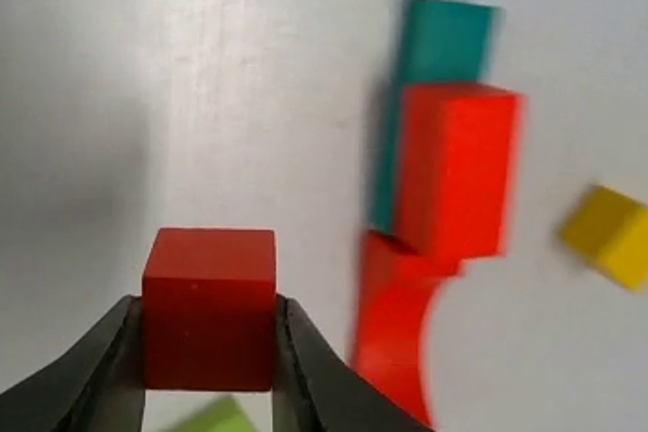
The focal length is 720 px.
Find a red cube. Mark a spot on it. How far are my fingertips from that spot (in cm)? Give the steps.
Where the fingertips would meet: pixel (211, 313), depth ≈ 14.9 cm
Red cube: pixel (207, 293), depth ≈ 13.3 cm
Ahead = object depth − fingertip depth = 13.3 − 14.9 = -1.6 cm
Right of the fingertips ≈ 0.0 cm
Down from the fingertips ≈ -0.6 cm
Total distance = √(ahead² + right² + down²) = √((-1.6)² + 0.0² + (-0.6)²) = 1.7 cm
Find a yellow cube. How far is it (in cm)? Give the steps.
Position in the image: (617, 236)
Opposite edges: (595, 269), (642, 203)
Apparent size = √((642 − 595)² + (269 − 203)²) = 81 px
True size ≈ 2.8 cm
Depth = focal length × true size / apparent size = 720 × 2.8 / 81 = 24.9 cm
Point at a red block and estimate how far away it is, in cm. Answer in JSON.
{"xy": [455, 177], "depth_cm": 20.6}
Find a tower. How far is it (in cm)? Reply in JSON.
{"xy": [448, 122], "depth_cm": 20.0}
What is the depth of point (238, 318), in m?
0.135
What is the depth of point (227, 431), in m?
0.249
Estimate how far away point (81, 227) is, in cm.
22.3
